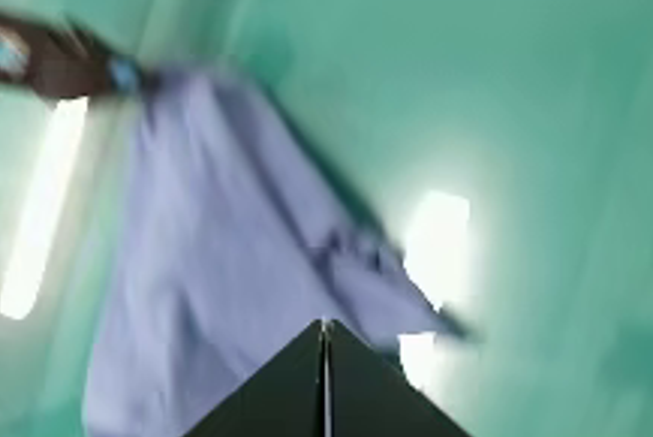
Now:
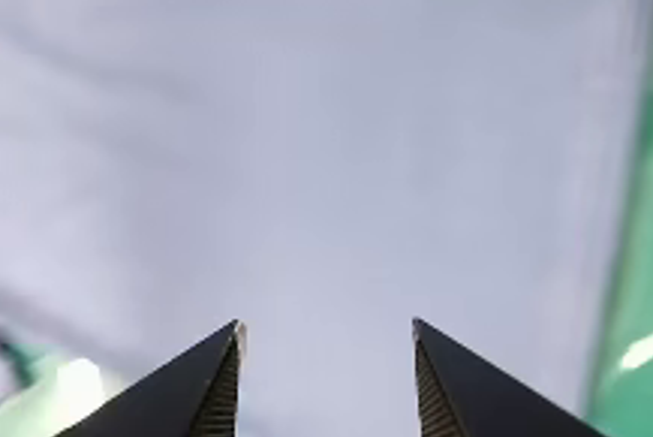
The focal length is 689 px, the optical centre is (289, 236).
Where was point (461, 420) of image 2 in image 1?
on the gripper
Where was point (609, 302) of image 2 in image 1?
out of view
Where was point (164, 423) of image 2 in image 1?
on the gripper
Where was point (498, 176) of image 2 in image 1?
out of view
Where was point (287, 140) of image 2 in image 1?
[519, 256]
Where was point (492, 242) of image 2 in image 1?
out of view
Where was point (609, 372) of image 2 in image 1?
out of view
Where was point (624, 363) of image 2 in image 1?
out of view
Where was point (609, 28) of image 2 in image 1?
out of view
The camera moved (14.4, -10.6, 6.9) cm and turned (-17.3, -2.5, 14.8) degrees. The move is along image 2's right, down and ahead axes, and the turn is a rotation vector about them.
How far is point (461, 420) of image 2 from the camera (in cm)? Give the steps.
In image 1: it moves with the camera, so can't triangulate
Depth by eye: about 13.4 cm
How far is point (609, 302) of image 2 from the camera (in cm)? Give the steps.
In image 1: out of view, so can't triangulate
Depth by eye: about 28.0 cm
